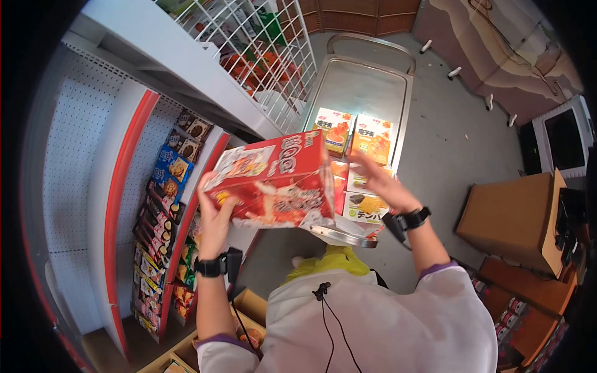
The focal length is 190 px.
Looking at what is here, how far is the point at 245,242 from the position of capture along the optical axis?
4.603 ft

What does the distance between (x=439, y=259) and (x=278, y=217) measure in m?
0.342

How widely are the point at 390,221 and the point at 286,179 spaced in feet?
0.802

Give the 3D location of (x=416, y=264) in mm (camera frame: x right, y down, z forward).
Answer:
(230, 159, 349)

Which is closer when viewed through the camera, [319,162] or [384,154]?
[319,162]

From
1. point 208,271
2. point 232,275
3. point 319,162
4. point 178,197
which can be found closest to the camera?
point 319,162

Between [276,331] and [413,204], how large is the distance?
0.372 m

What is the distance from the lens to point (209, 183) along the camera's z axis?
297 millimetres

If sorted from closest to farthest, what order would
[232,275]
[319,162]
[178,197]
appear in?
[319,162]
[232,275]
[178,197]

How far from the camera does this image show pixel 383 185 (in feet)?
1.135

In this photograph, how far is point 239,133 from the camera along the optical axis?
1.411m

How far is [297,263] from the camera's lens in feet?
4.677

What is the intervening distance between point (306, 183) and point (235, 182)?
0.112 meters

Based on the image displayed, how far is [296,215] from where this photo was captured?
0.315 m

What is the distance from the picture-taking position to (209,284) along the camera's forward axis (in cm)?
28.2

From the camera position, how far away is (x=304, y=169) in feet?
0.810

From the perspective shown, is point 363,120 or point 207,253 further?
point 363,120

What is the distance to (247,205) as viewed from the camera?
1.027ft

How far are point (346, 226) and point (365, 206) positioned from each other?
10.3 centimetres

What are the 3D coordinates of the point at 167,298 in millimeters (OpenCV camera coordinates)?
(-729, 541, 644)

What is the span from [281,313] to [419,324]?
11.60 inches

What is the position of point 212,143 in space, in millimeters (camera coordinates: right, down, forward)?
(-330, -160, 560)
